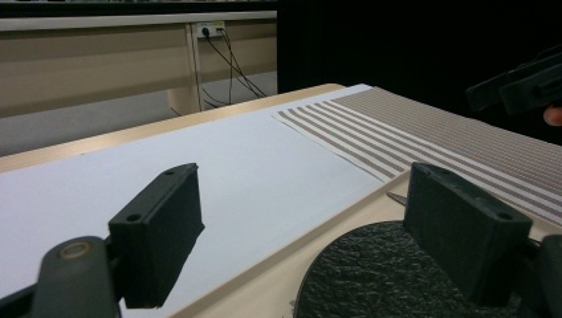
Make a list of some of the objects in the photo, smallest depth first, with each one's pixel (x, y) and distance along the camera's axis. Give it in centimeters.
1. black round plate: [370, 270]; 22.4 cm
2. metal utensil: [400, 199]; 32.3 cm
3. white paper sheet: [264, 184]; 34.9 cm
4. striped placemat: [379, 131]; 48.4 cm

